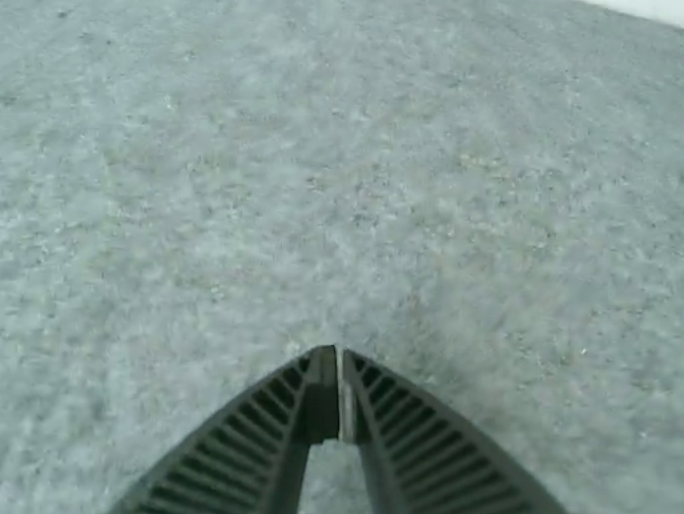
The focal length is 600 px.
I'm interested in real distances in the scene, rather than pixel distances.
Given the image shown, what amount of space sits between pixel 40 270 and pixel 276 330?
99 millimetres

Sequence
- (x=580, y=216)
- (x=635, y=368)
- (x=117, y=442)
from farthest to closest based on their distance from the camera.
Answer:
(x=580, y=216) → (x=635, y=368) → (x=117, y=442)

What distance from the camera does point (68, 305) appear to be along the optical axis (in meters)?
0.248

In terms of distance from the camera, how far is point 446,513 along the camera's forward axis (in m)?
0.083

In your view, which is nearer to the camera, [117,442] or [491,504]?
[491,504]

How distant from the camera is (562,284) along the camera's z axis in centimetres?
29.3

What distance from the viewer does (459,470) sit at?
9.2 centimetres

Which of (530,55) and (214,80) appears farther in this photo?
(530,55)

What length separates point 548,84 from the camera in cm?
37.2

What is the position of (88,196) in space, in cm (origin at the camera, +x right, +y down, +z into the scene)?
(-11.4, -2.7, 27.7)

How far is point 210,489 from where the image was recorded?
0.089 m

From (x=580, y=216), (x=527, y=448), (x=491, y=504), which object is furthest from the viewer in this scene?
(x=580, y=216)

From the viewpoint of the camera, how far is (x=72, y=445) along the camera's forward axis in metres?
0.222

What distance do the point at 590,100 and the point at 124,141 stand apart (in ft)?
0.896

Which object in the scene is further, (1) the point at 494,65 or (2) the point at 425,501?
(1) the point at 494,65

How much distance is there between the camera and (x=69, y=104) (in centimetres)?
30.3

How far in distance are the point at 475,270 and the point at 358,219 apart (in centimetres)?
6.3

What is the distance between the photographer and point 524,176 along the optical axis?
327 mm

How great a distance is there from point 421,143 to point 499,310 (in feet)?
0.344

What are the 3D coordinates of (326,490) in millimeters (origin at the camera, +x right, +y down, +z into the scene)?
(-6, 88, 226)

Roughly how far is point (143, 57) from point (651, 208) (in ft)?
0.950

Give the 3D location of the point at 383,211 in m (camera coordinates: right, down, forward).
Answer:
(0.021, -0.023, 0.300)

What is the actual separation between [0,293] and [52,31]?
0.156 metres
